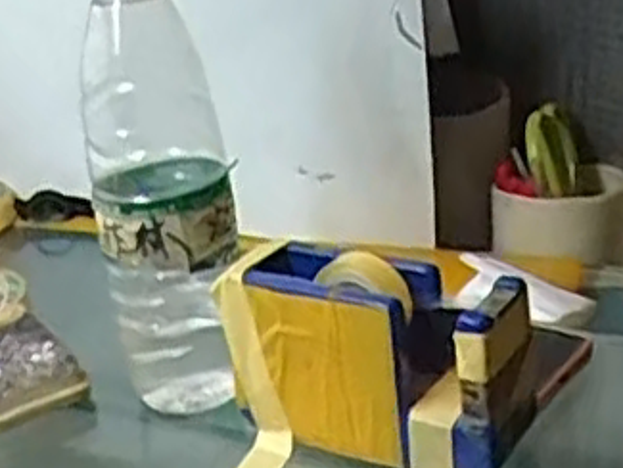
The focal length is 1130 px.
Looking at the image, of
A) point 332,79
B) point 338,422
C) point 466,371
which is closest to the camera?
point 466,371

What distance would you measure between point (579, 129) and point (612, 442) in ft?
0.677

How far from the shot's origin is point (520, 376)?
1.564ft

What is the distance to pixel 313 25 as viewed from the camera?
65.2cm

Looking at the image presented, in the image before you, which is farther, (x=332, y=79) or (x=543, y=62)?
(x=543, y=62)

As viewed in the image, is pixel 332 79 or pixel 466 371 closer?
pixel 466 371

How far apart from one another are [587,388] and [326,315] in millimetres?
300

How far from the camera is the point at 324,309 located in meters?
0.482

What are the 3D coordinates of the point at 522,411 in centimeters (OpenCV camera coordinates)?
(9.0, 7.6, 48.3)

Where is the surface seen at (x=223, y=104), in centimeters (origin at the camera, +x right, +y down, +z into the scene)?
(-5.7, -8.3, 72.8)

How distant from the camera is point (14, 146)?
0.886 meters

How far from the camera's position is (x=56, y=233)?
83.8 centimetres

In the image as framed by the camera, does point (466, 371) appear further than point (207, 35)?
No

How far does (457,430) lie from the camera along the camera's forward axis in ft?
1.523

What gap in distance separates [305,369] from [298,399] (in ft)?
0.056

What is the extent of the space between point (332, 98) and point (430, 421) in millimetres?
262

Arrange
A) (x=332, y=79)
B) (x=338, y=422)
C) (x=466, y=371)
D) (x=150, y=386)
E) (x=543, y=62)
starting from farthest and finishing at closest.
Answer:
(x=543, y=62), (x=332, y=79), (x=150, y=386), (x=338, y=422), (x=466, y=371)

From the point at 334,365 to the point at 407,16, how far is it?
0.236 metres

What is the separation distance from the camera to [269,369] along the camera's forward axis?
511 millimetres

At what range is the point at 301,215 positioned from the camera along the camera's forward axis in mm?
755

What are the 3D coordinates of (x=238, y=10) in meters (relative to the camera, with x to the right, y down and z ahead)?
(-0.043, -0.133, 0.675)

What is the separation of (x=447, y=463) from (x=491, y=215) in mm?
252

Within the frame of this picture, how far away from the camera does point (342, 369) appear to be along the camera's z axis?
0.491 meters
